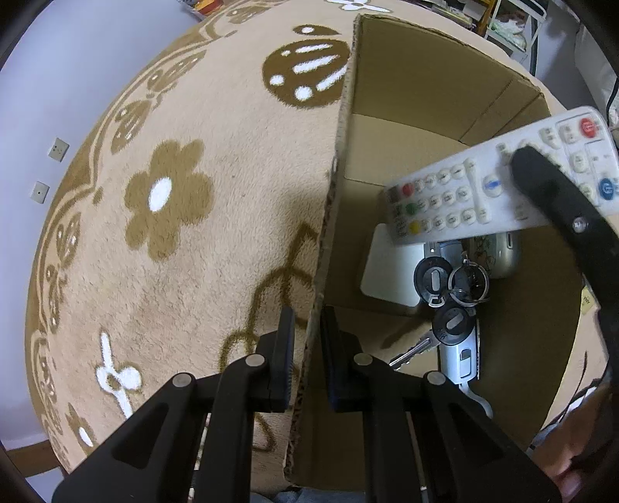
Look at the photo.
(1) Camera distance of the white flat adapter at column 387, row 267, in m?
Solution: 0.151 m from the camera.
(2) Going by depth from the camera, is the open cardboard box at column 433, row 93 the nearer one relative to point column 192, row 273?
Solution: yes
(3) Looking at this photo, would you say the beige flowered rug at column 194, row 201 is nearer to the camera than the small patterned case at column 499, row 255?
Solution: no
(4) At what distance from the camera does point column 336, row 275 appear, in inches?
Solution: The depth is 6.7 in.
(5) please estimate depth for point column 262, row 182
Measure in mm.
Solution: The depth is 186 mm.
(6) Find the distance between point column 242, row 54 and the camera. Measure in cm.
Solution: Roughly 21.3 cm.
